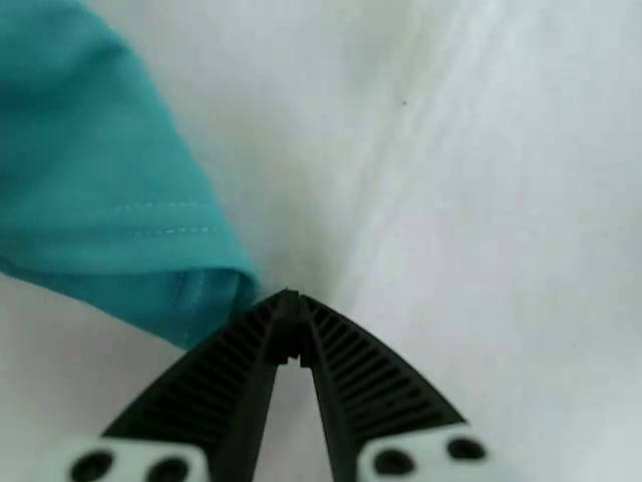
> Which of point x=144, y=445 and point x=329, y=166 is the camera farther from?
point x=329, y=166
> From this vantage point, how far off is the teal shirt at x=101, y=191, in cm?
11.2
> Now find how far point x=144, y=445 is from the teal shirt at x=101, y=191. [cm]
6.4
